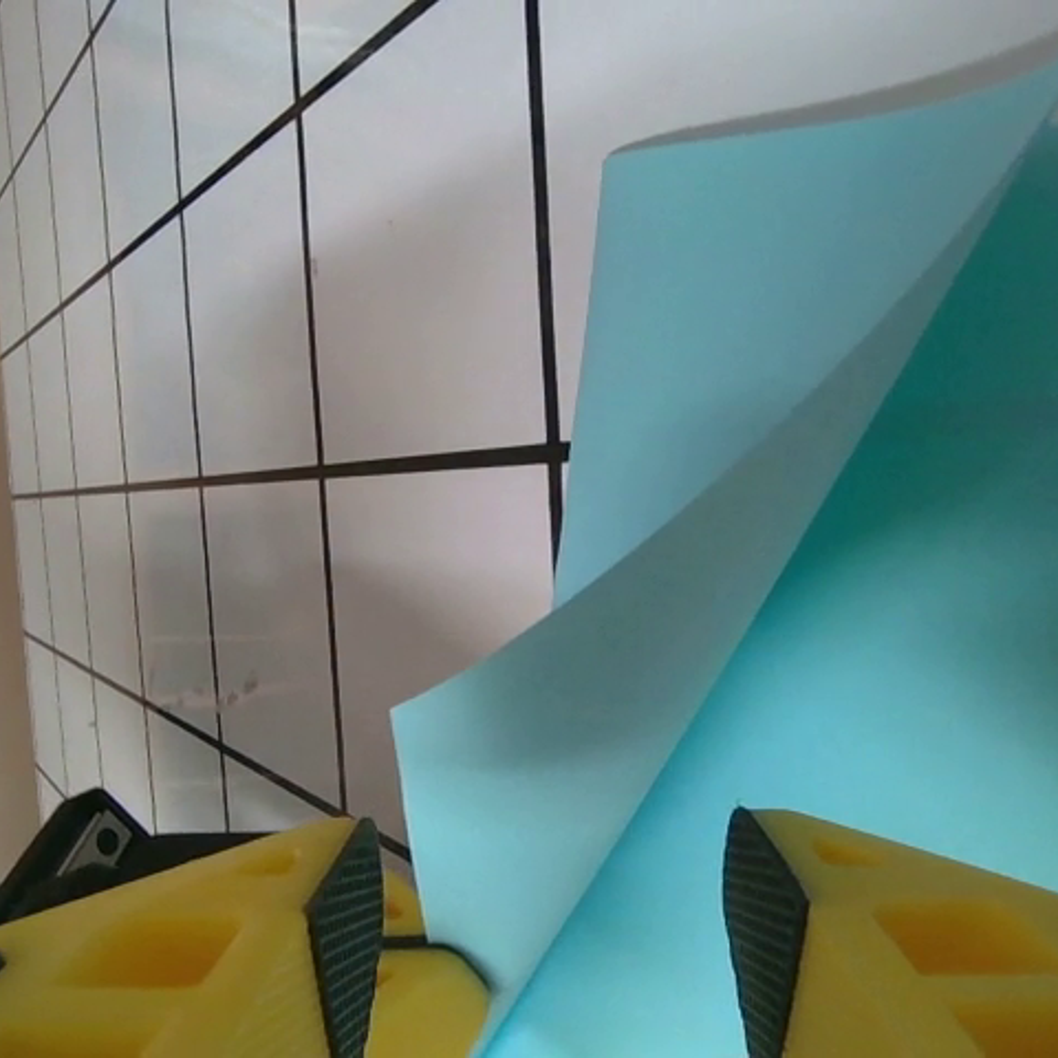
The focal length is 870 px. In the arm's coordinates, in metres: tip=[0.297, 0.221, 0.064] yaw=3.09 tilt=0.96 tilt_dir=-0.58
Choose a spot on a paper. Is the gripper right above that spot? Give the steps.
Paper: at (889, 660)
Where the gripper would land: (835, 760)
Gap right in the image: about 0.008 m
Gap up in the image: about 0.015 m
Image right, in the arm's axes = (cos(yaw), sin(yaw)) = (cos(3.09), sin(3.09)) = (-0.999, 0.052)
Image up, in the arm's axes = (-sin(yaw), cos(yaw)) = (-0.052, -0.999)
Move = gap right * image right + gap up * image up = 0.008 * (-0.999, 0.052) + 0.015 * (-0.052, -0.999) = (-0.009, -0.015) m
Target = tip + move = (0.297, 0.221) + (-0.009, -0.015) = (0.288, 0.206) m
Length of the move = sqrt((-0.009)^2 + (-0.015)^2) = 0.017 m
Lined up (within 0.02 m)? 0.017 < 0.02, so yes
